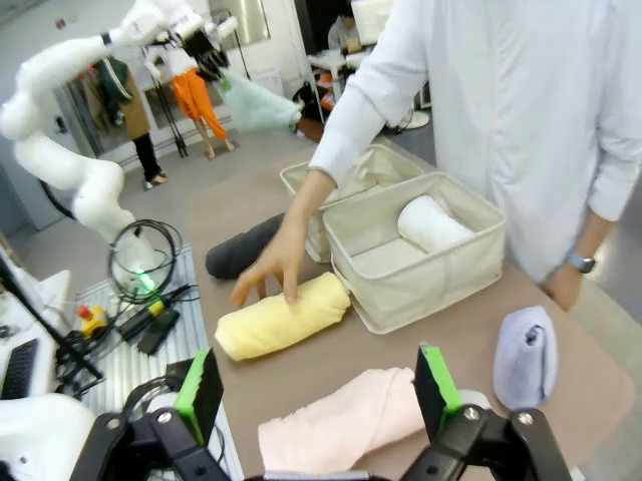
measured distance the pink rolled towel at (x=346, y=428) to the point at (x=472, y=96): 0.567 m
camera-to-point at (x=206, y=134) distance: 3.523 m
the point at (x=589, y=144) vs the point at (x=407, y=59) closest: The point at (x=589, y=144)
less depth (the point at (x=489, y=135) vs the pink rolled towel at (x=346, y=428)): The pink rolled towel at (x=346, y=428)
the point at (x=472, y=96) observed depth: 0.568 m
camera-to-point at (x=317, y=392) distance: 0.544 m
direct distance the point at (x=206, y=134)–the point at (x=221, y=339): 3.393 m
